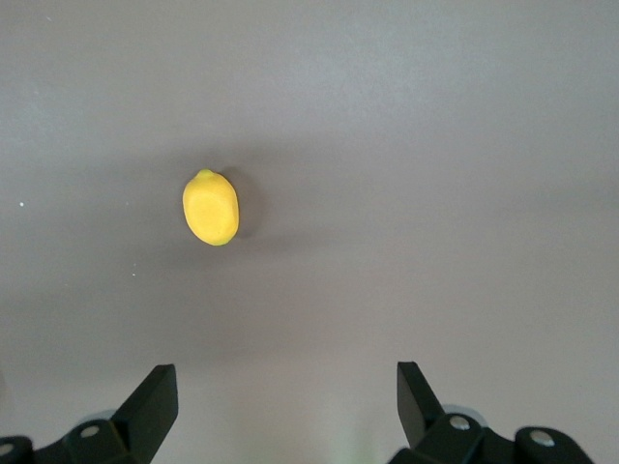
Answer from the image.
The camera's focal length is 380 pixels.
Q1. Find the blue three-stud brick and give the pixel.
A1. Not found

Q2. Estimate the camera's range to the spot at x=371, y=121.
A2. 44.4 centimeters

